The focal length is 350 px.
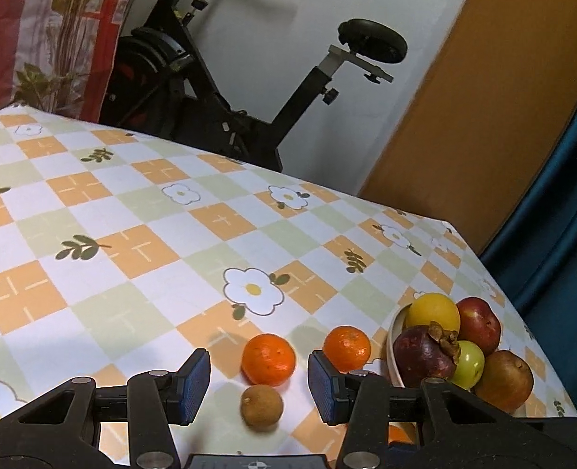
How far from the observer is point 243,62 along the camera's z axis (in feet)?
3.992

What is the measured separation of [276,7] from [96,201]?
1.143 metres

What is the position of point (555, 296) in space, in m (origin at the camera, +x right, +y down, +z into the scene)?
(0.505, 0.096, 0.512)

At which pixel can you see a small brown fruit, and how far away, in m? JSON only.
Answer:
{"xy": [262, 407], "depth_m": 0.186}

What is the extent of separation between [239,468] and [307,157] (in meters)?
1.320

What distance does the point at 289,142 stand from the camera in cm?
131.2

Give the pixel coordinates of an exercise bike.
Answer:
(217, 97)

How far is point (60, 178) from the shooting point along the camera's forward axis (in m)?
0.304

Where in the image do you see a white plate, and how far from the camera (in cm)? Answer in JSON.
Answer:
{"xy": [391, 337], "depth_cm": 28.2}

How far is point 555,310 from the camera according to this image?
0.497 metres

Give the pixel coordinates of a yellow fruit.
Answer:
(434, 316)

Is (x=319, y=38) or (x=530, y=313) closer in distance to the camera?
(x=530, y=313)

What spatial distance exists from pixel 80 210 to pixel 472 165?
2.244 ft

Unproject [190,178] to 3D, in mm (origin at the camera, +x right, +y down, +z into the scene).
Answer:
(-115, -68, 405)

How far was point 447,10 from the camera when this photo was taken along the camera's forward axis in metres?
0.960

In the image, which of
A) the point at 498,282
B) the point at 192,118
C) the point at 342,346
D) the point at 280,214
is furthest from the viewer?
the point at 192,118

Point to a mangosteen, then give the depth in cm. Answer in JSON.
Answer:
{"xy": [425, 356], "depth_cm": 23.9}

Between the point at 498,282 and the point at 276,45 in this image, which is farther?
the point at 276,45

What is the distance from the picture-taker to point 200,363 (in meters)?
0.118

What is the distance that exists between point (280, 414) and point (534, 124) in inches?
28.26

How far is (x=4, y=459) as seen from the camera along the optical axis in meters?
0.042

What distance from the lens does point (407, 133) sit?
2.157 ft
